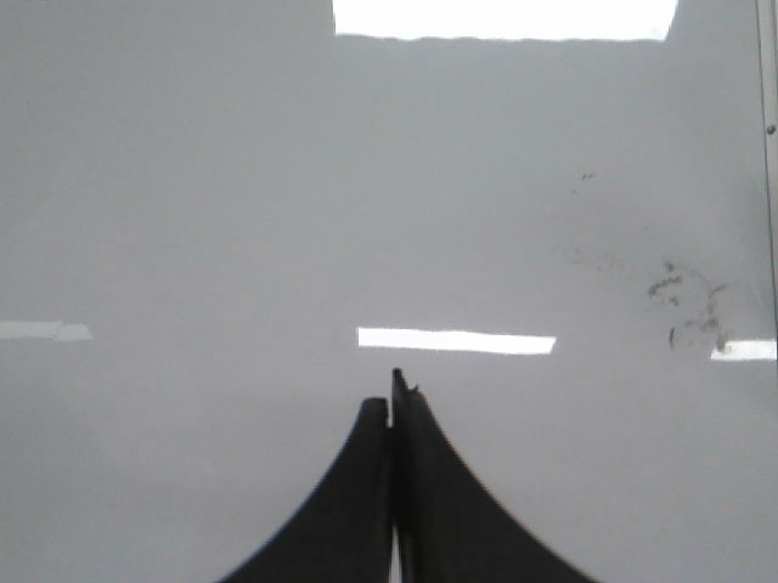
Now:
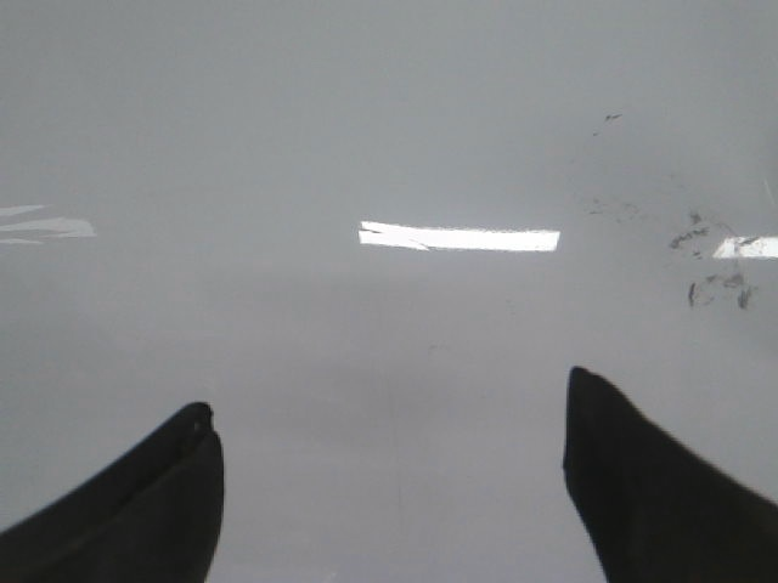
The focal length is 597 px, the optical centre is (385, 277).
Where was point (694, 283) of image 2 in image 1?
[673, 328]
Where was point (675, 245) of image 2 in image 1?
[652, 292]
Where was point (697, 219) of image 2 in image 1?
[671, 267]
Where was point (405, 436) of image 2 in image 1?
hidden
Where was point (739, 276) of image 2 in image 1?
[714, 321]
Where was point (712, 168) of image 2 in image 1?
[681, 222]
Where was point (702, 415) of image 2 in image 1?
[690, 455]
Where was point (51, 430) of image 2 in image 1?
[53, 473]
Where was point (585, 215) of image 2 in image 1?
[568, 264]
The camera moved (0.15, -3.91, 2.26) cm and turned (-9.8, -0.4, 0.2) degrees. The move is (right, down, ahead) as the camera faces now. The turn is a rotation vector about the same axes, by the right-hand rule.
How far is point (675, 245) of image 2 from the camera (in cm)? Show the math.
In image 1: (652, 292)
Lens distortion: small
Corrected for the turn = (652, 292) rotated by (9.8, 0.4, -0.2) degrees = (660, 188)
Shift in y = 188 - 245 = -57 px
Pixels from centre = 188 - 277 = -89 px
Depth = (focal length × move down - pixels from centre × move ahead) / shift = (597 × (-3.91) - (-89) × 2.26) / (-57) = (-2334.27 - (-201.14)) / (-57) = -2133.13 / (-57) = 37.4 cm
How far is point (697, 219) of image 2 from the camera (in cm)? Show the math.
In image 1: (671, 267)
Lens distortion: small
Corrected for the turn = (671, 267) rotated by (9.8, 0.4, -0.2) degrees = (681, 162)
Shift in y = 162 - 219 = -57 px
Pixels from centre = 162 - 277 = -115 px
Depth = (focal length × move down - pixels from centre × move ahead) / shift = (597 × (-3.91) - (-115) × 2.26) / (-57) = (-2334.27 - (-259.9)) / (-57) = -2074.37 / (-57) = 36.4 cm
